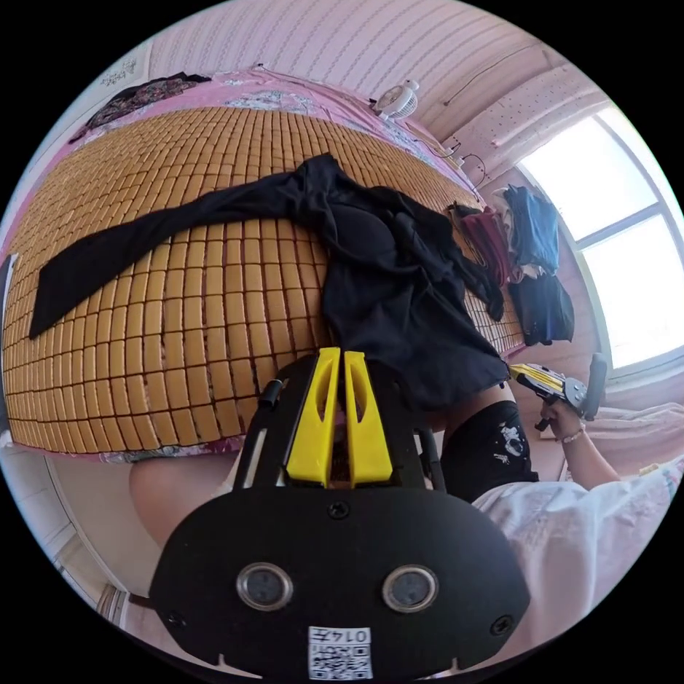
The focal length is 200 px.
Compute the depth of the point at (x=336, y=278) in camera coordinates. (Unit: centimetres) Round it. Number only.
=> 39
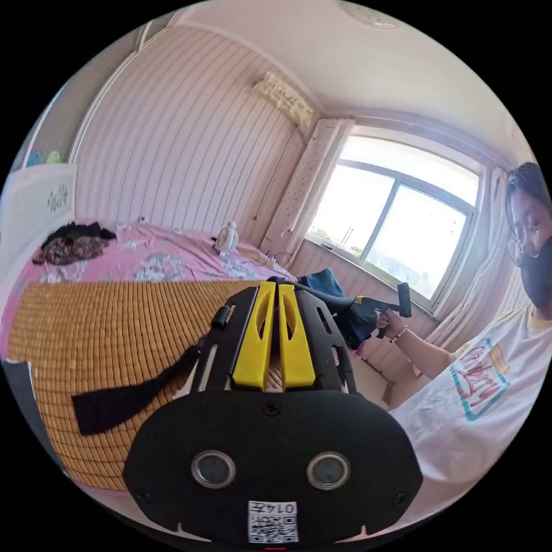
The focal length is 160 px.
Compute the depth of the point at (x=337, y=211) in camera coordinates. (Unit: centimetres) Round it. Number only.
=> 283
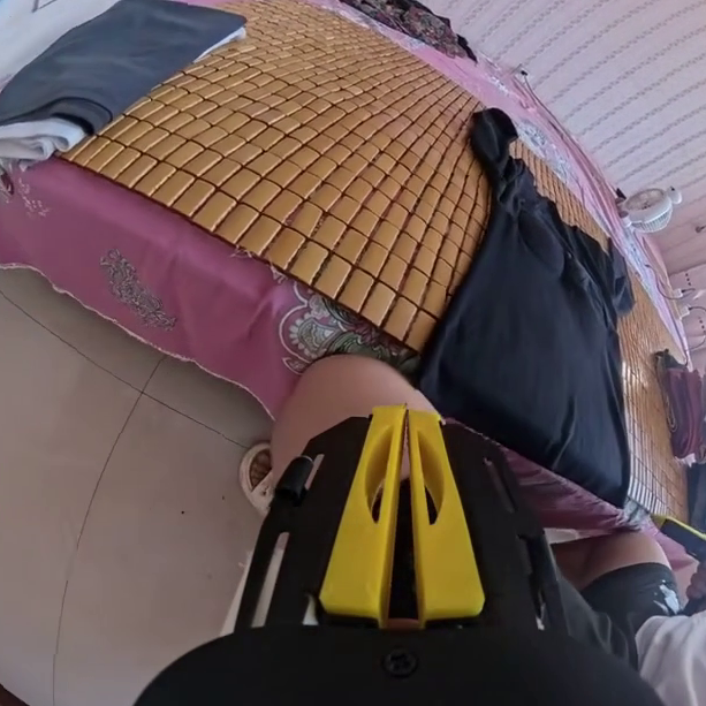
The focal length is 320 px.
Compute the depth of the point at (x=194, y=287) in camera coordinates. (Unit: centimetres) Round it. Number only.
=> 43
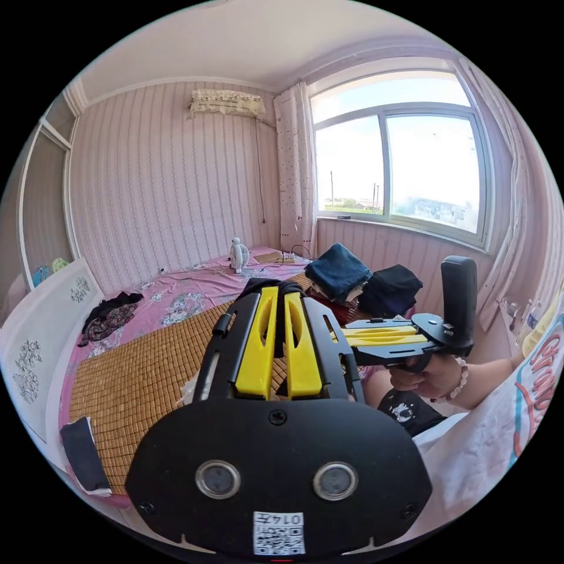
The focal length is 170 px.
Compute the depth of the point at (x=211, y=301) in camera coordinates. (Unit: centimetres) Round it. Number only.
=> 147
